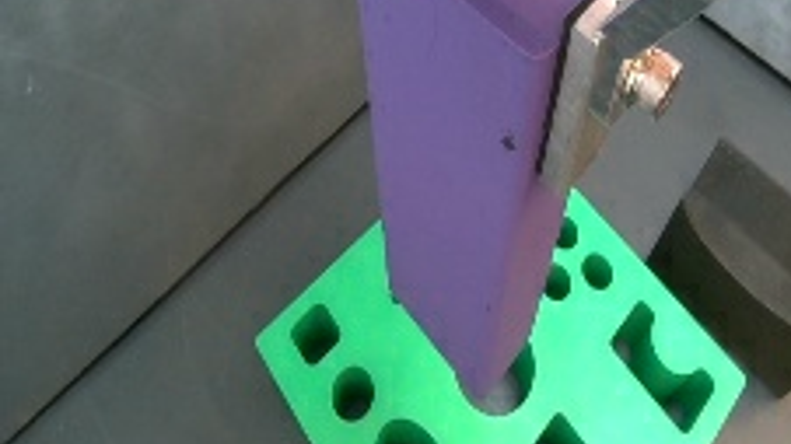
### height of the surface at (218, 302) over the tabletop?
0.0 cm

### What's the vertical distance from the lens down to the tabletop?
38.8 cm

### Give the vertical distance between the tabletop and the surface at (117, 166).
6.7 cm

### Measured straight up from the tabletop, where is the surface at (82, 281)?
3.9 cm

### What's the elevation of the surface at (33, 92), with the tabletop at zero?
11.2 cm

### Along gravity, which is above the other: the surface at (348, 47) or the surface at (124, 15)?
the surface at (124, 15)

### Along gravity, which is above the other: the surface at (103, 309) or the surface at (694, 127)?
the surface at (103, 309)

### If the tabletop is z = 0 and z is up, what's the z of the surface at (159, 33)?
10.0 cm

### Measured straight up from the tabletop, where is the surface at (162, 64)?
8.8 cm

